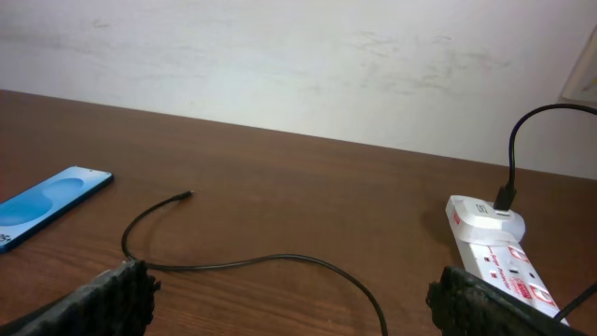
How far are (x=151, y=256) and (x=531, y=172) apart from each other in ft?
2.161

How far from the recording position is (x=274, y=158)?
53.9cm

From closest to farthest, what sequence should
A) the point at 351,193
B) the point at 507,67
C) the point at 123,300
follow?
1. the point at 123,300
2. the point at 351,193
3. the point at 507,67

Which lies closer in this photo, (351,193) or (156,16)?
(351,193)

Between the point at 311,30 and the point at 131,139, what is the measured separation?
38.5 cm

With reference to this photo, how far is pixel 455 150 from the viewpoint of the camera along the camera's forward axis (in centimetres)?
59.1

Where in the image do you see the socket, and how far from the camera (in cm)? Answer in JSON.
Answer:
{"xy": [500, 252], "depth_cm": 32.4}

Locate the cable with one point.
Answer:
[279,256]

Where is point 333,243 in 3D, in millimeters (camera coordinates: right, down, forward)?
(44, 90, 358)

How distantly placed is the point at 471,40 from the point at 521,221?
0.321 metres

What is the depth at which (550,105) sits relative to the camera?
19.79 inches

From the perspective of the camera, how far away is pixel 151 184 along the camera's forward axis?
437 millimetres

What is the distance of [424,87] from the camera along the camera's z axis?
21.61 inches

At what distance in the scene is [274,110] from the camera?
627 mm

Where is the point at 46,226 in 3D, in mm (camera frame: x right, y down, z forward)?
(-286, 69, 343)

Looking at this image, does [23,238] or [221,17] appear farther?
[221,17]

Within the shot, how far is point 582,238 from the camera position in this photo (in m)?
0.405

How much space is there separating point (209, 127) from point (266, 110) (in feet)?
0.409

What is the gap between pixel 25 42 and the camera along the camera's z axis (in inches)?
26.34
